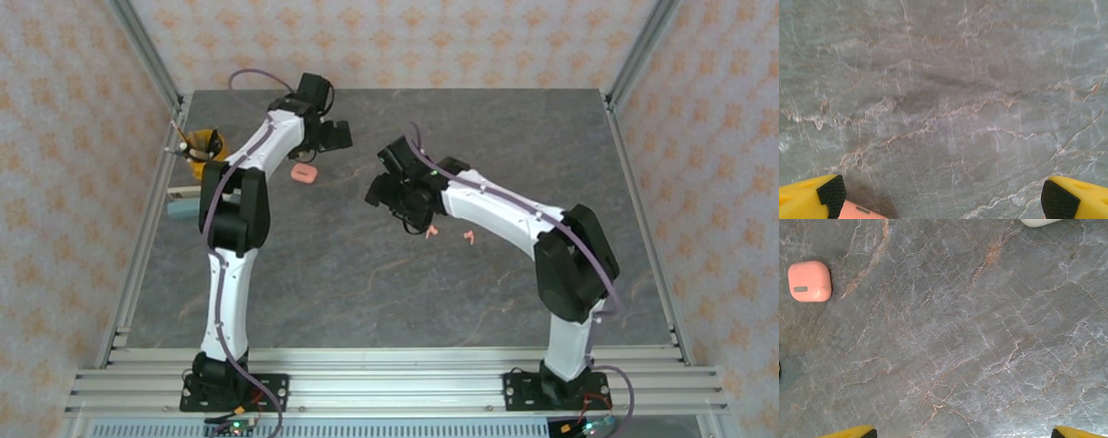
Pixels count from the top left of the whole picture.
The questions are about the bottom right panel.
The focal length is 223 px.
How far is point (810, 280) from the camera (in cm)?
24.4
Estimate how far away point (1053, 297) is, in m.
0.159
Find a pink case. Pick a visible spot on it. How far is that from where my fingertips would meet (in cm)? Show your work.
Where the fingertips would meet: pixel (963, 436), depth ≈ 9.3 cm
Pink case: pixel (810, 281), depth ≈ 24.4 cm
Ahead = object depth − fingertip depth = 24.4 − 9.3 = 15.1 cm
Right of the fingertips ≈ -17.0 cm
Down from the fingertips ≈ -11.5 cm
Straight-line distance = √(ahead² + right² + down²) = √(15.1² + (-17.0)² + (-11.5)²) = 25.5 cm
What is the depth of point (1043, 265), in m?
0.158
